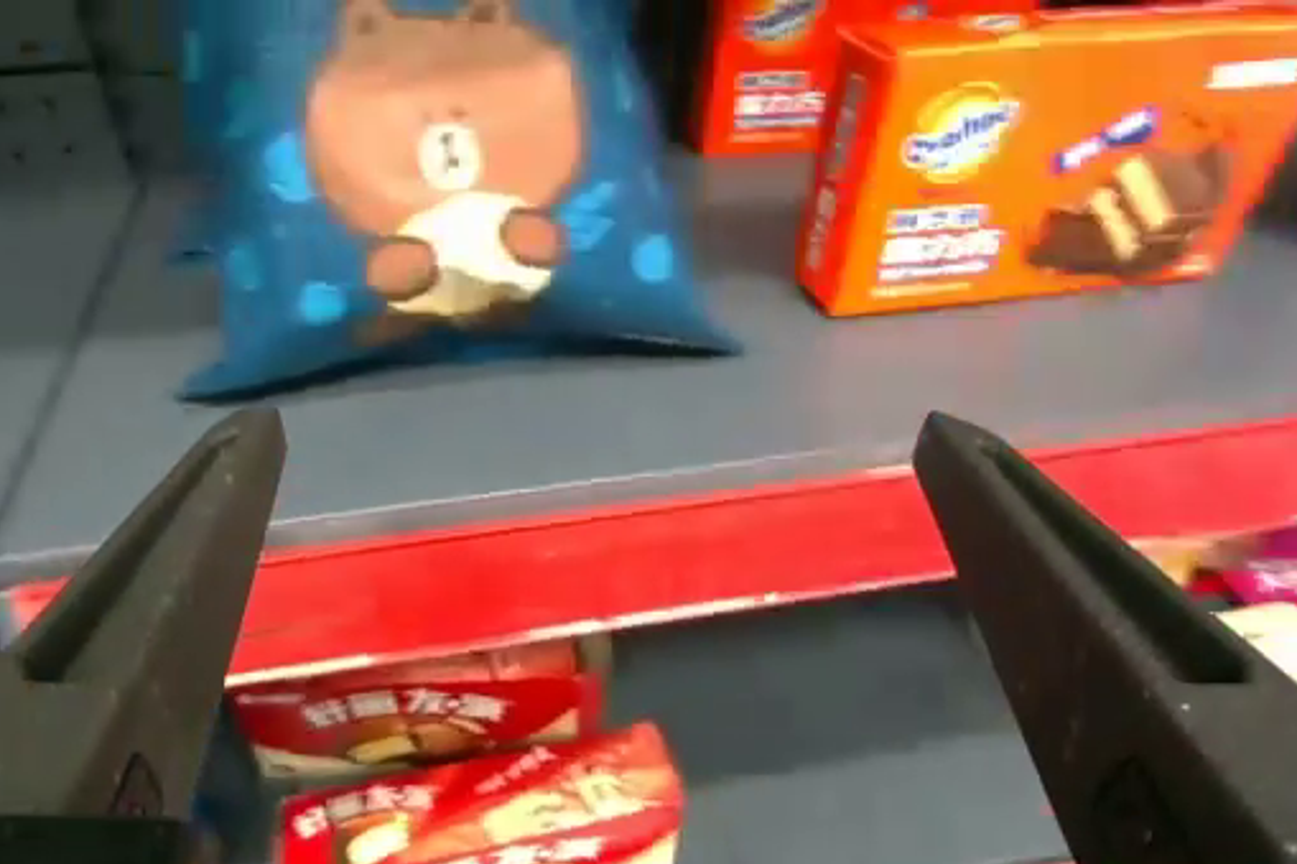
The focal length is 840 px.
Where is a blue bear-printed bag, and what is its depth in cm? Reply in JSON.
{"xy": [437, 179], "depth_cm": 25.4}
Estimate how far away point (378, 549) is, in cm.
25.0
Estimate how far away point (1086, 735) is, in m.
0.084
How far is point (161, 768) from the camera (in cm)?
8.2
